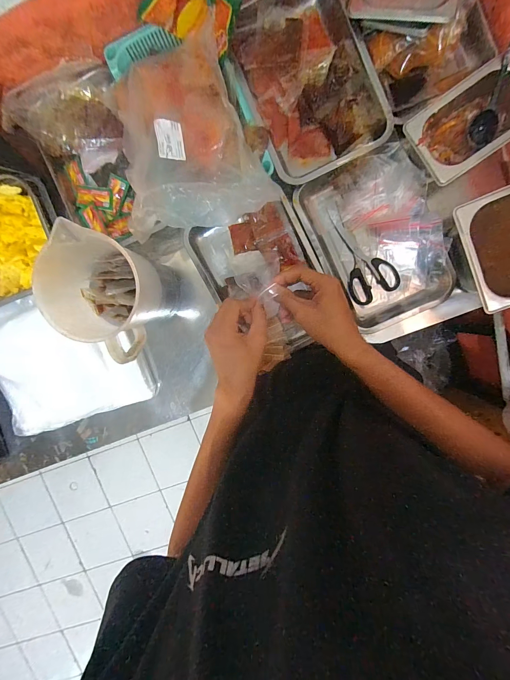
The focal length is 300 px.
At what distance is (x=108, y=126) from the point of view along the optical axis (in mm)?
563

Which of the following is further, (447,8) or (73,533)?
(73,533)

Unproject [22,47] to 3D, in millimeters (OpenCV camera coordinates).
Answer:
(-348, -439, 454)

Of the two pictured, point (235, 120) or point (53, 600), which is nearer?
point (235, 120)

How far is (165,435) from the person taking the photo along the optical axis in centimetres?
156.7

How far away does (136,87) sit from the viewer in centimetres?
46.8

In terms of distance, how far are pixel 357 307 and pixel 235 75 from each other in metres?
0.446

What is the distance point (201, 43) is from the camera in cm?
48.4

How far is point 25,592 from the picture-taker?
1.649m

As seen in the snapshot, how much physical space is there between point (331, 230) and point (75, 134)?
49.6cm

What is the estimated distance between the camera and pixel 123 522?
60.98 inches

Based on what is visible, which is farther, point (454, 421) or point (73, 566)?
point (73, 566)

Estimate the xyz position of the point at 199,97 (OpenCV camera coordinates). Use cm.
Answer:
(-8.8, -38.5, 47.9)

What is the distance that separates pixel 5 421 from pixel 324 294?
739mm

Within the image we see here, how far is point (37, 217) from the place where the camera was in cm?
55.5

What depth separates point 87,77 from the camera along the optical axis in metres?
0.529

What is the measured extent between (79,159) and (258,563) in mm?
682

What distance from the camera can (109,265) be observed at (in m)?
0.488

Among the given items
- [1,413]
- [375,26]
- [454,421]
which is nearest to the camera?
[454,421]

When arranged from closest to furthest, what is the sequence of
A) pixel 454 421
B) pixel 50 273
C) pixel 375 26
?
pixel 454 421 → pixel 50 273 → pixel 375 26

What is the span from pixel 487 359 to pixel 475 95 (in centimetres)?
68.0

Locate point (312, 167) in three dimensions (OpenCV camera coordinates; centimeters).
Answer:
(10.3, -30.9, 54.2)

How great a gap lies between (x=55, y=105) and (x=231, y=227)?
36.0 cm
